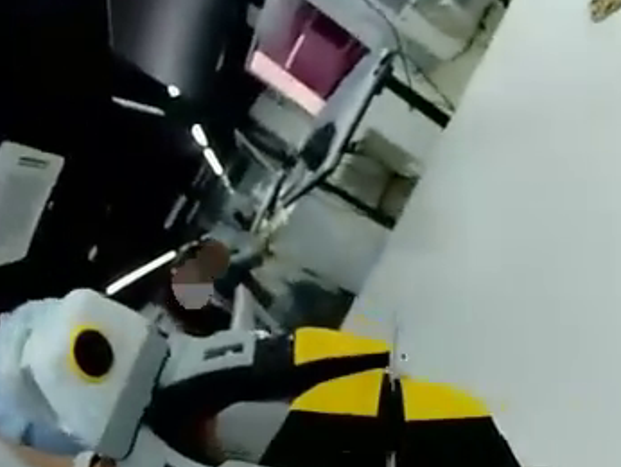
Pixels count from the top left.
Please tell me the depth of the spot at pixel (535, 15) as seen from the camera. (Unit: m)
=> 0.411 metres
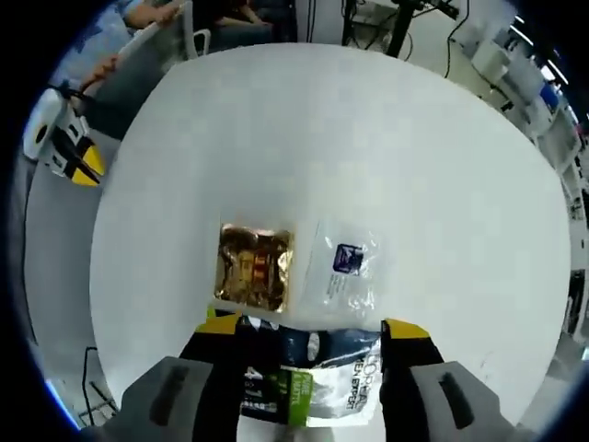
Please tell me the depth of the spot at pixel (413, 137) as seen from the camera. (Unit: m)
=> 0.173 metres
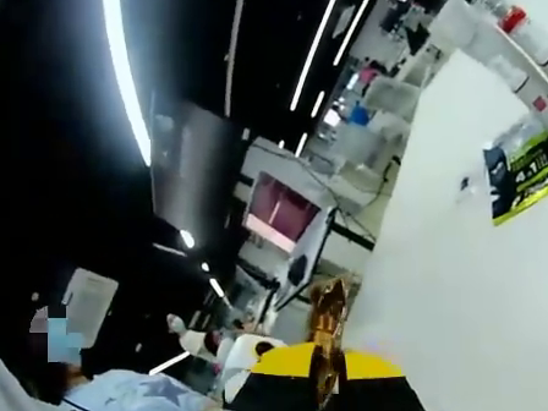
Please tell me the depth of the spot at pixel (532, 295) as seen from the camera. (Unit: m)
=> 0.123 metres
